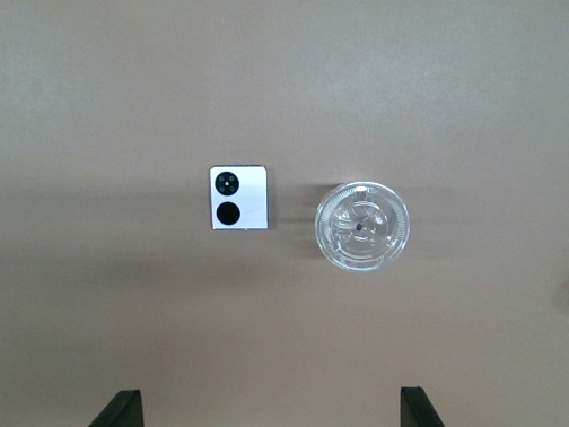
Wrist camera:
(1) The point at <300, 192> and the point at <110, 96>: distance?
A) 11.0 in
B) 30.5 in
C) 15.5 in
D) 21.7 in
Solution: A
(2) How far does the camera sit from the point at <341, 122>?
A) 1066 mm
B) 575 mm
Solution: B
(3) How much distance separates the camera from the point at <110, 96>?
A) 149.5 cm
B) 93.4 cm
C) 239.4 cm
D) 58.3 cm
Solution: D
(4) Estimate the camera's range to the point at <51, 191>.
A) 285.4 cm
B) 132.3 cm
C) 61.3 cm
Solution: C
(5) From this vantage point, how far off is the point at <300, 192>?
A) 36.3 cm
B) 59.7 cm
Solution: B
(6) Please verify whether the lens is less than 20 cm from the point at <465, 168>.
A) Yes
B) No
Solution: B
